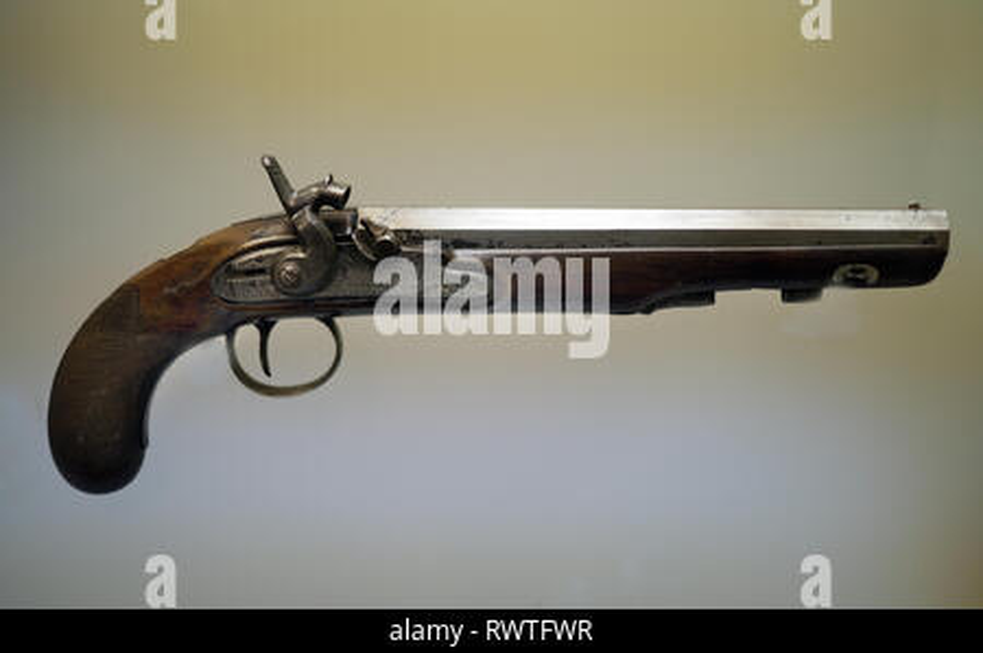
Operator: Give an estimate of the overall length of the wooden stock at (x=193, y=317). Round it.
Robot: That's around 38 cm.
Operator: teleop here, will the wooden grip fit between the pads at 2 cm open?
Robot: No.
Operator: Judging by the image, how wide do you think the trigger guard is? Round it.
Robot: Around 5 cm across.
Operator: Work out how long the wooden grip is. Round it.
Robot: 13 cm.
Operator: What's the biggest dimension of the pistol? Round it.
Robot: around 37 cm
